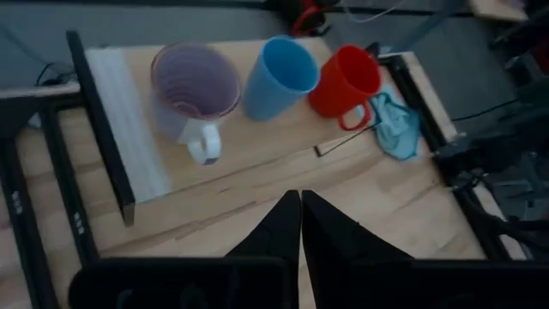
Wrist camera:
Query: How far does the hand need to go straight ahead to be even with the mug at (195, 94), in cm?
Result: roughly 25.1 cm
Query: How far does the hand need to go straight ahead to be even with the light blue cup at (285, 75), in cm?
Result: roughly 29.0 cm
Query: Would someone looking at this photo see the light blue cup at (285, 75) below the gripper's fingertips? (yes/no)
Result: no
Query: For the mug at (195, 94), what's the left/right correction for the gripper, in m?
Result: left 0.112 m
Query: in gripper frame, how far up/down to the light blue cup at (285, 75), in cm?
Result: up 3.1 cm
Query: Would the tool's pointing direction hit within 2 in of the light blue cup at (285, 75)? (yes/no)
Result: yes
